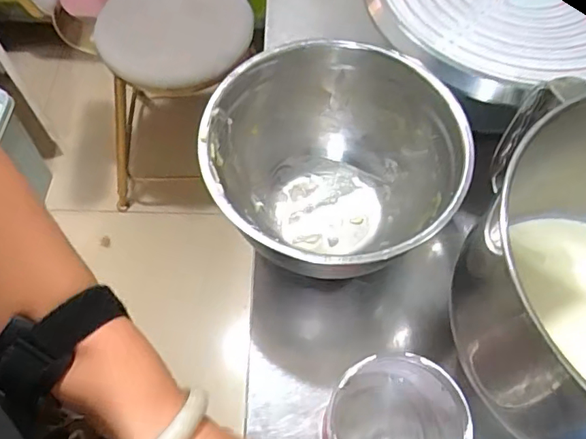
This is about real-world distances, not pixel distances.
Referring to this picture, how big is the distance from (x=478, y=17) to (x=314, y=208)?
23.3 centimetres

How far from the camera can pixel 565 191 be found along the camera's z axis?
42.1 cm

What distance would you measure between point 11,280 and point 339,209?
1.061 ft

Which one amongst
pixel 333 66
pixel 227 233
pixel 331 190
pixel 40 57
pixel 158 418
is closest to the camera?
pixel 158 418

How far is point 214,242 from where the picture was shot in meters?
1.45

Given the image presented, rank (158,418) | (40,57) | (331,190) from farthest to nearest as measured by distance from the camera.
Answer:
1. (40,57)
2. (331,190)
3. (158,418)

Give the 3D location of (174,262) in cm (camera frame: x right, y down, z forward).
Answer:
(-33.6, 12.3, 150.6)

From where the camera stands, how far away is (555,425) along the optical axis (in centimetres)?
34.0

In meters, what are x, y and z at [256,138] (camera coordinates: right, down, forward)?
(-0.035, -0.076, 0.500)

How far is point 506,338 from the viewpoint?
0.36 metres

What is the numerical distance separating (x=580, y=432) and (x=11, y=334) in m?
0.33

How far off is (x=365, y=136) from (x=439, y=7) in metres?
0.15

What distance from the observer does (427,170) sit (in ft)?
1.62

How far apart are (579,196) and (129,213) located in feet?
4.12

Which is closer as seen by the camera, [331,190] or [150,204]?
[331,190]

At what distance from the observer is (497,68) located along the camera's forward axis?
1.513 feet

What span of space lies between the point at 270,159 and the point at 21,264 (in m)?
0.29

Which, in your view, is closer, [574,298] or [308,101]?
[574,298]

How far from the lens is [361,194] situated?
0.53 meters

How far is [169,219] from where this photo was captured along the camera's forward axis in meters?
1.45

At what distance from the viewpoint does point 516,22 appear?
46.8 centimetres

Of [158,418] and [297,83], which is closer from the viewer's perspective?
[158,418]

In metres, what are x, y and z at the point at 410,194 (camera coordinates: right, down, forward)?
(0.112, -0.024, 0.505)
